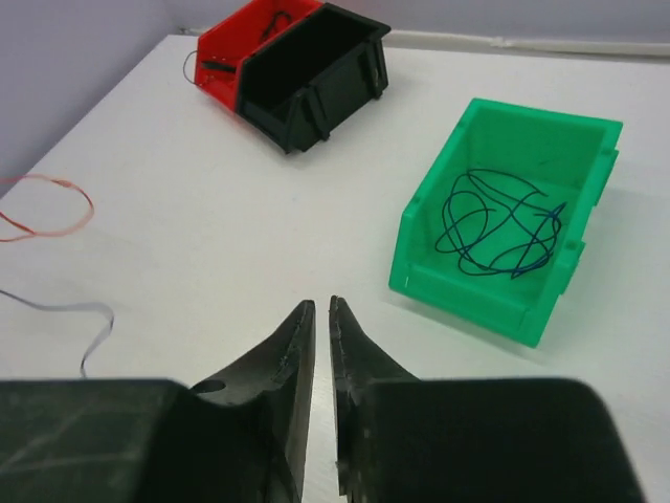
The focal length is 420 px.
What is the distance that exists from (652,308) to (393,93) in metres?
0.363

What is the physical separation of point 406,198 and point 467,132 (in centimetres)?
9.4

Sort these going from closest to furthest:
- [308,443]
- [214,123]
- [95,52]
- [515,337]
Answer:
[515,337] → [308,443] → [214,123] → [95,52]

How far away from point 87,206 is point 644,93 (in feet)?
2.212

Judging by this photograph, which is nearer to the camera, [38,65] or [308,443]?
[308,443]

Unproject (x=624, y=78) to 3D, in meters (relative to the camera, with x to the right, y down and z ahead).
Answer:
(0.307, -0.188, 0.437)

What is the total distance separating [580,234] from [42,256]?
595 millimetres

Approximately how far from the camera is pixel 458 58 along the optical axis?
1.724 feet

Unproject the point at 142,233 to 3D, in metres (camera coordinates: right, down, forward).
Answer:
(-0.235, -0.026, 0.498)

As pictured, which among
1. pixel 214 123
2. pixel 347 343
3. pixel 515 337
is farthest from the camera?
pixel 214 123

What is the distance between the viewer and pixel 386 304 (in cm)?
36.7

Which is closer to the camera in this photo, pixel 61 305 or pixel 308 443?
pixel 308 443

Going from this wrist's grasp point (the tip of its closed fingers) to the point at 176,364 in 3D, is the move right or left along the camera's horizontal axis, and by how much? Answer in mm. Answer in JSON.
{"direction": "left", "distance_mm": 146}

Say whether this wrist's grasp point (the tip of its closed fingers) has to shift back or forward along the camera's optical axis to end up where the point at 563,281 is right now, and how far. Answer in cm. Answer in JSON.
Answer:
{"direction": "forward", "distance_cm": 12.0}

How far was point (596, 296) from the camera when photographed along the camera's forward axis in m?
0.325

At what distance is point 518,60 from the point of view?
0.494m

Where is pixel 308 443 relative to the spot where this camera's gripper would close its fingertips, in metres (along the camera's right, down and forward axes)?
(-0.017, 0.127, 0.170)

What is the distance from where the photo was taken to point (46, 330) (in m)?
0.452

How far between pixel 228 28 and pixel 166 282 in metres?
0.371

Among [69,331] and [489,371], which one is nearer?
[489,371]

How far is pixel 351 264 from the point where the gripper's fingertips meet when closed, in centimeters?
25.1

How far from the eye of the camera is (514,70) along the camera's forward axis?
1.597 ft

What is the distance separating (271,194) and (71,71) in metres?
0.478

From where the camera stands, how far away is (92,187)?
22.64 inches

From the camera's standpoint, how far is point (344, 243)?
41.4cm

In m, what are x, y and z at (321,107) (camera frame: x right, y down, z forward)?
(-0.017, -0.165, 0.465)

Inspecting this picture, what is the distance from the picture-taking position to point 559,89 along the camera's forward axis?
1.484 feet
